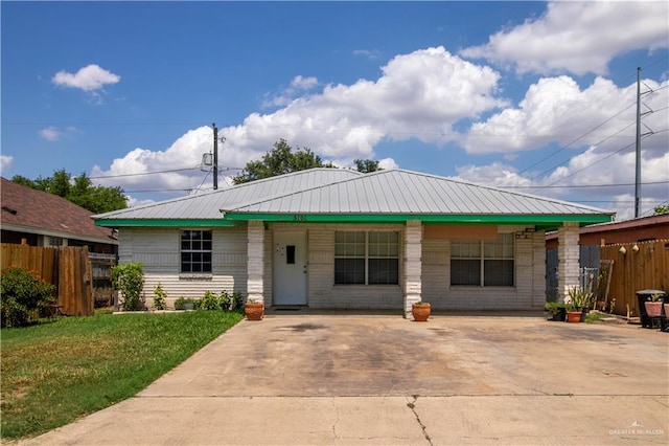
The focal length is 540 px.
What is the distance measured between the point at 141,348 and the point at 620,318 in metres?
12.4

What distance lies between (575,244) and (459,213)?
11.3ft

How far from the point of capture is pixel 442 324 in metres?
13.5

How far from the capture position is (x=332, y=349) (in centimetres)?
998

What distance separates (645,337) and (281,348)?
7.87m

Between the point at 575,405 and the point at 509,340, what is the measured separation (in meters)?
4.74

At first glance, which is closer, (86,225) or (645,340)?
(645,340)

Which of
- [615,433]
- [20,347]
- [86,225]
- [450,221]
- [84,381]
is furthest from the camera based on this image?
[86,225]

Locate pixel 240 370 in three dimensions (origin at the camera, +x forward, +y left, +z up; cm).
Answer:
(825, 142, -222)

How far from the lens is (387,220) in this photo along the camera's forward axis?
46.8 ft

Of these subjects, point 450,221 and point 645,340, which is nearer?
point 645,340

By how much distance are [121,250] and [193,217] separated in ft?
8.51

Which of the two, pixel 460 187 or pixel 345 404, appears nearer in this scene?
pixel 345 404

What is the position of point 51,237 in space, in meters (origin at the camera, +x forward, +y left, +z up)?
(21.59, 11.21, -0.56)

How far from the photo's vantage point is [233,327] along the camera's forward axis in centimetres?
1287

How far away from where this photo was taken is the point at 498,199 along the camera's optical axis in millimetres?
15539

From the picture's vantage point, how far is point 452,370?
823 cm

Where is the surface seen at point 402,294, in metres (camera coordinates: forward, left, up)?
(16.16, -2.03, -2.12)

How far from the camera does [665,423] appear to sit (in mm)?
5758

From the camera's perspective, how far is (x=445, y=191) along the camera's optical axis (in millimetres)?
16219

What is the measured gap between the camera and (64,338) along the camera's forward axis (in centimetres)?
1101

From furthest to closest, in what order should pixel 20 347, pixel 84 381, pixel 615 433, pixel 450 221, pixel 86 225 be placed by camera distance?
1. pixel 86 225
2. pixel 450 221
3. pixel 20 347
4. pixel 84 381
5. pixel 615 433

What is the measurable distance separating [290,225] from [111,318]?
5572 mm
